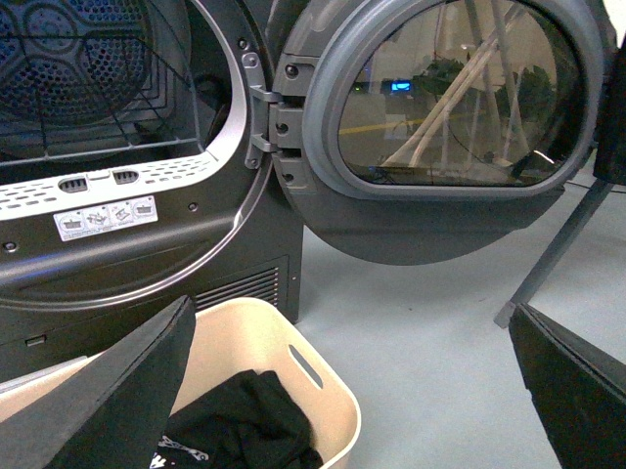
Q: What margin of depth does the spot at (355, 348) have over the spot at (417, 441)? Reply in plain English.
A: Along the depth axis, the spot at (355, 348) lies beyond the spot at (417, 441) by 181 mm.
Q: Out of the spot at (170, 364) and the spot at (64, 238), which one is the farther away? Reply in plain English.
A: Of the two, the spot at (170, 364) and the spot at (64, 238), the farther is the spot at (64, 238).
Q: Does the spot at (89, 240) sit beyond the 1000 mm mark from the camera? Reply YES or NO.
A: NO.
